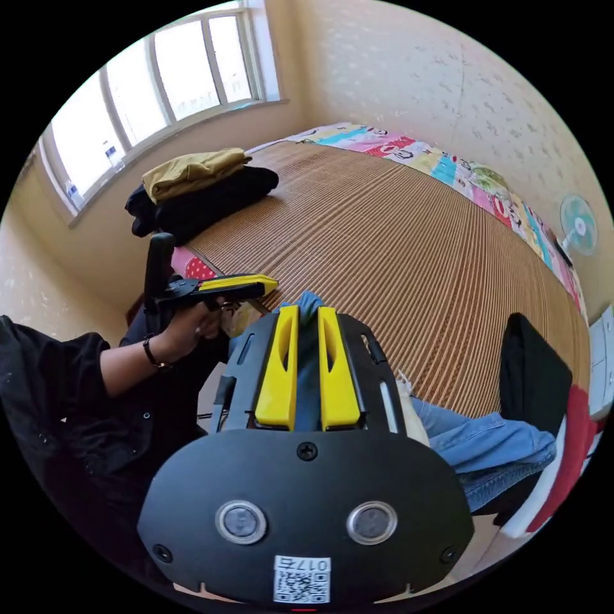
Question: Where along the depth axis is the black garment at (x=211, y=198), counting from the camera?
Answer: The camera is 36.0cm from the black garment at (x=211, y=198).

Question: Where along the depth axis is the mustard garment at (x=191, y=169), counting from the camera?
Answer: The camera is 29.2cm from the mustard garment at (x=191, y=169).

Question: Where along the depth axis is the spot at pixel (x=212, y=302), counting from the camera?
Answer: The camera is 21.9cm from the spot at pixel (x=212, y=302).

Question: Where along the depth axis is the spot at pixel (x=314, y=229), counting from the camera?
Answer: The camera is 34.7cm from the spot at pixel (x=314, y=229).

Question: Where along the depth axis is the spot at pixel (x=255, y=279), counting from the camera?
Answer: The camera is 24.4cm from the spot at pixel (x=255, y=279).

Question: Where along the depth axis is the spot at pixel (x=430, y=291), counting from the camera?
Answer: The camera is 26.9cm from the spot at pixel (x=430, y=291).

